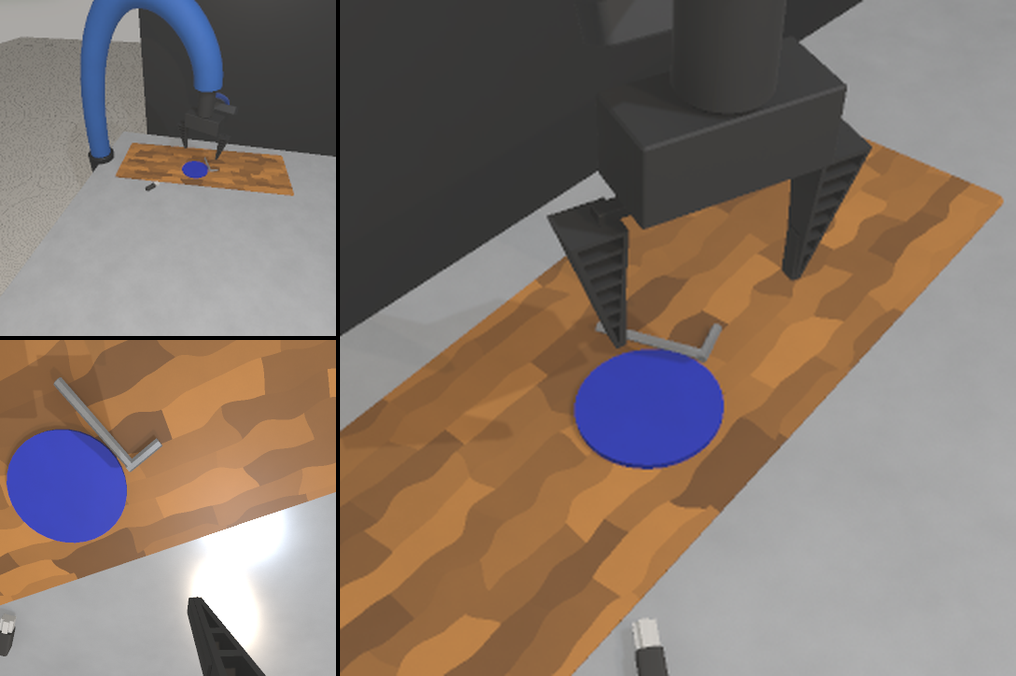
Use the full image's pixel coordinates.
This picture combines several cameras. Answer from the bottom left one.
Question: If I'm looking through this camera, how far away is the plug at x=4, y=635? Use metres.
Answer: Depth: 0.234 m.

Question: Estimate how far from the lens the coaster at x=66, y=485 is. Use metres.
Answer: That's 0.190 m.

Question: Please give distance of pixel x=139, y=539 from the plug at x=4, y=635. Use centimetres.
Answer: It's about 15.6 cm.

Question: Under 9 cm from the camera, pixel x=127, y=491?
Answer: No

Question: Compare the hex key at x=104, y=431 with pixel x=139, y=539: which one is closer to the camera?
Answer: The hex key at x=104, y=431 is closest.

